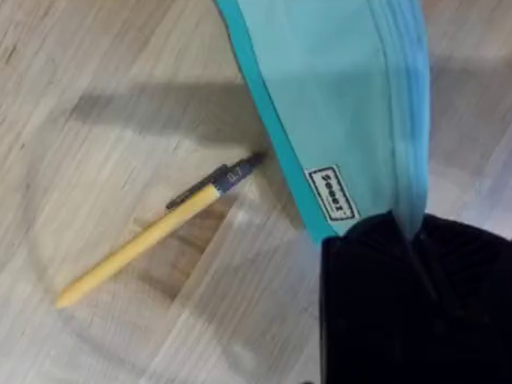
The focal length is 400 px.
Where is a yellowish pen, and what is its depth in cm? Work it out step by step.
Pixel: (155, 236)
Opposite edges: (55, 300), (260, 152)
Apparent span = √((260 − 55)² + (300 − 152)²) = 253 px
True span ≈ 14.7 cm
Distance = focal length × true span ÷ apparent span = 400 × 14.7 ÷ 253 = 23.2 cm
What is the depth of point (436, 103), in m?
0.273
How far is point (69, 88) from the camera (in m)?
0.227
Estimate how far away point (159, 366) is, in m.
0.251
